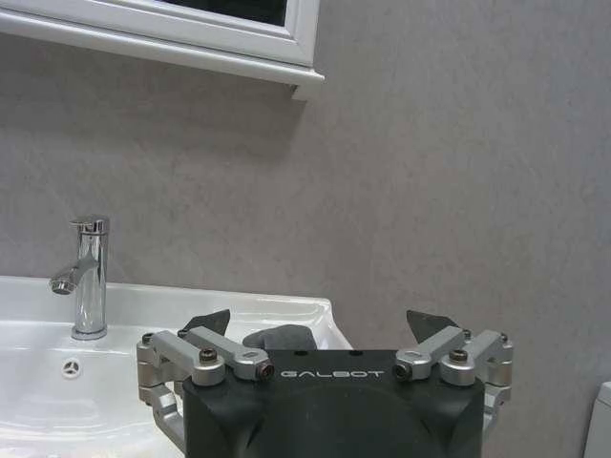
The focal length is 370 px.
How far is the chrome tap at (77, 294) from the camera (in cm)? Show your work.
Actual size ≈ 19.1 cm
Edge pixels: (77, 339), (79, 218)
Size in the image = sqrt((79 - 77)^2 + (339 - 218)^2) = 121 px
Depth = focal length * actual size / size in the image = 370 * 19.1 / 121 = 58.4 cm
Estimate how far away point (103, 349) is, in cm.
55.6
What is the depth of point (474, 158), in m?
0.761
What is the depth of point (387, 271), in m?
0.752
